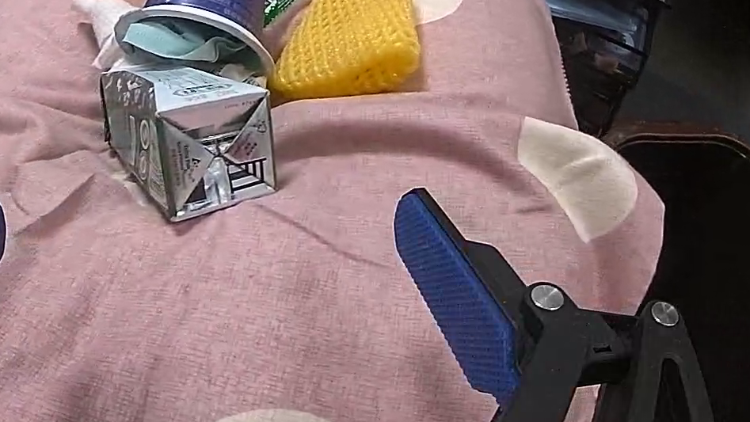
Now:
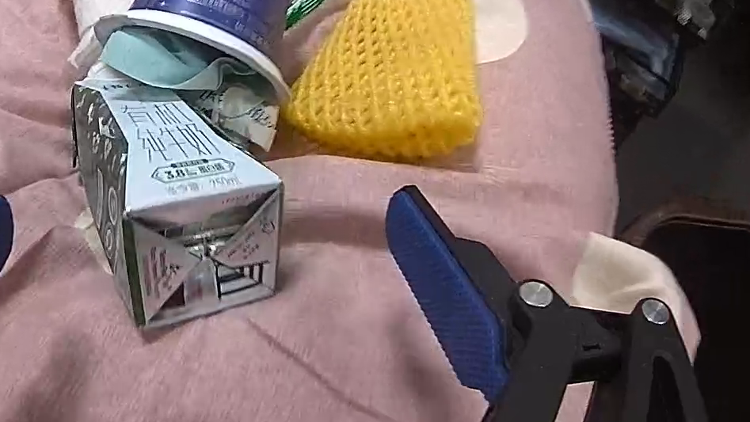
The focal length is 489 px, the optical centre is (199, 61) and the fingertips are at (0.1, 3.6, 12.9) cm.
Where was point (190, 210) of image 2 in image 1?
[203, 111]
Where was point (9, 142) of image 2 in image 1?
[50, 125]
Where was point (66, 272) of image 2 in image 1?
[107, 205]
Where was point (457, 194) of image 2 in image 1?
[409, 106]
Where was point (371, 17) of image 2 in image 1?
[332, 0]
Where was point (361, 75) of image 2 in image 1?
[326, 40]
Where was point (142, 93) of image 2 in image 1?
[157, 66]
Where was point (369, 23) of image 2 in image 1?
[330, 5]
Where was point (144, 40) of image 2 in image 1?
[155, 27]
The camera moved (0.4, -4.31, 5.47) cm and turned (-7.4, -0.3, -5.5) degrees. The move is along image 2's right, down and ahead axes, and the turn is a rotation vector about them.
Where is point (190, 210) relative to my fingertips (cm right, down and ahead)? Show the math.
In image 1: (203, 111)
Lens distortion: small
With the camera's turn undone = (203, 111) rotated by (7.4, 0.3, 5.5) degrees = (204, 48)
Parallax in y = 48 - 210 = -162 px
Pixels from centre = 48 - 61 = -13 px
Depth = (focal length * move down - pixels from centre * move ahead) / parallax = (489 * (-4.31) - (-13) * 5.47) / (-162) = (-2107.59 - (-71.11)) / (-162) = -2036.48 / (-162) = 12.6 cm
Right of the camera ≈ -0.2 cm
Down from the camera ≈ 4.0 cm
Offset = (right, down, depth) - fingertips = (-0.2, 4.0, 12.6) - (0.1, 3.6, 12.9) = (-0.3, 0.4, -0.3) cm
Between the fingers? yes
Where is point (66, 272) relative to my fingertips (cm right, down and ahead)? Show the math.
In image 1: (107, 205)
Lens distortion: too large to triangulate
Estimated depth ≈ 15.5 cm
Right of the camera ≈ -4.7 cm
Down from the camera ≈ 7.4 cm
Offset = (right, down, depth) - fingertips = (-4.7, 7.4, 15.5) - (0.1, 3.6, 12.9) = (-4.8, 3.8, 2.6) cm
Between the fingers? no
